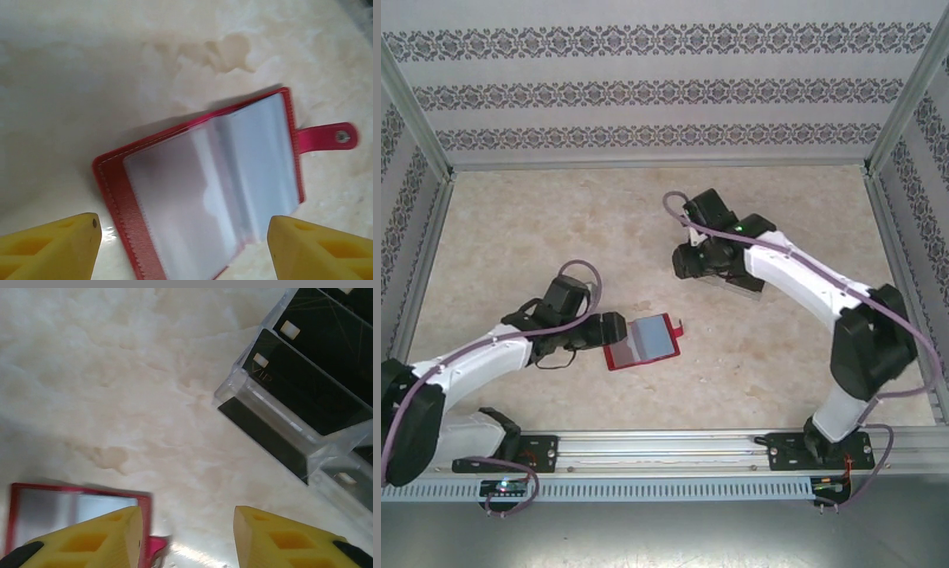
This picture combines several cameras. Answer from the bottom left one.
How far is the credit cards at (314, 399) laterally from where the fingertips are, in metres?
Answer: right: 0.087 m
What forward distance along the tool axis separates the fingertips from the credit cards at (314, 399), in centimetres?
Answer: 8.0 cm
